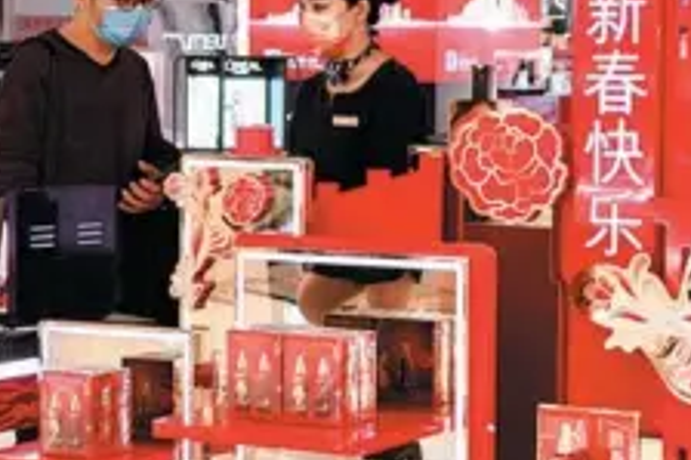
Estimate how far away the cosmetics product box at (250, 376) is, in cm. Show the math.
Endpoints: (255, 326), (255, 415)
Actual span: about 17.0 cm
Span in the image = 415 - 326 = 89 px
Focal length: about 2530 px
Distance = focal length * actual span / span in the image = 2530 * 17.0 / 89 = 483.3 cm
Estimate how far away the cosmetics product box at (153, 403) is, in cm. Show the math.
Endpoints: (145, 355), (156, 439)
Actual span: about 17.2 cm
Span in the image = sqrt((156 - 145)^2 + (439 - 355)^2) = 85 px
Distance = focal length * actual span / span in the image = 2530 * 17.2 / 85 = 512.0 cm
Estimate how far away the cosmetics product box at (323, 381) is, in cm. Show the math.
Endpoints: (330, 327), (330, 423)
Actual span: about 18.0 cm
Span in the image = 423 - 327 = 96 px
Distance = focal length * actual span / span in the image = 2530 * 18.0 / 96 = 474.4 cm
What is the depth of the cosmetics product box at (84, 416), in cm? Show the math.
Endpoints: (38, 410), (130, 410)
Actual span: about 18.0 cm
Span in the image = 130 - 38 = 92 px
Distance = focal length * actual span / span in the image = 2530 * 18.0 / 92 = 495.0 cm
